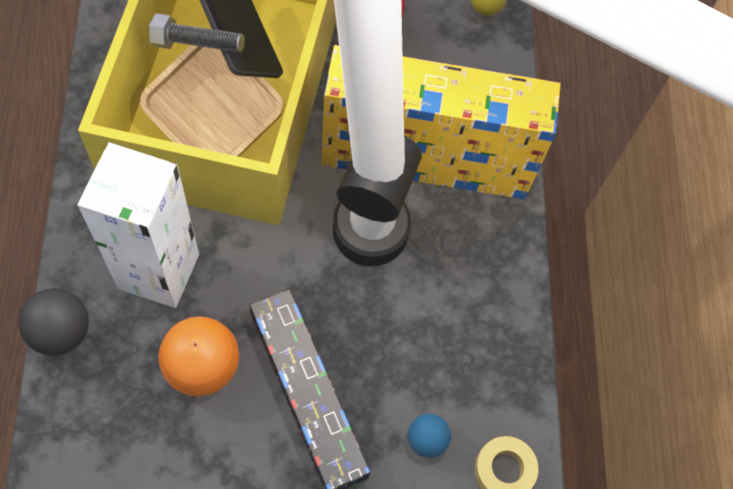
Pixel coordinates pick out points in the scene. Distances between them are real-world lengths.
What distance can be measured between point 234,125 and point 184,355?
0.917 ft

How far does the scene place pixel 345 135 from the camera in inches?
40.49

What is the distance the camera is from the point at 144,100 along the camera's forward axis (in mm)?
1049

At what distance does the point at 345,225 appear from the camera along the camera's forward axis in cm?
103.3

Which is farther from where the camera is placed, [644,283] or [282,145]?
[644,283]

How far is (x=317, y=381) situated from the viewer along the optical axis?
0.965 m

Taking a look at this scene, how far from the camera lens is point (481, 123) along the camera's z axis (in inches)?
38.00

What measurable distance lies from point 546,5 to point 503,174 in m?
0.449

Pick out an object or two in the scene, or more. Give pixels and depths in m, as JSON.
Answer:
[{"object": "ball", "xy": [53, 322], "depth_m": 0.942}, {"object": "box", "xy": [309, 392], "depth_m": 0.960}]

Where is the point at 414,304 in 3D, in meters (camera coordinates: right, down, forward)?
(0.050, 0.063, 1.040)

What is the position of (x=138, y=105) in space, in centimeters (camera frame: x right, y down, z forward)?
(-25.8, -15.7, 111.1)

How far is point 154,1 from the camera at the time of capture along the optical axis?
3.557ft

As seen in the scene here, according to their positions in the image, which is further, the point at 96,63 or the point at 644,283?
the point at 644,283

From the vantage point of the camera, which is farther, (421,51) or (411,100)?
(421,51)

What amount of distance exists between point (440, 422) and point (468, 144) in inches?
11.10

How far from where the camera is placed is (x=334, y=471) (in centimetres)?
93.1

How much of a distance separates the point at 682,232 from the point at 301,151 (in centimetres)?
56.8

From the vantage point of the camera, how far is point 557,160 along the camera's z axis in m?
1.884
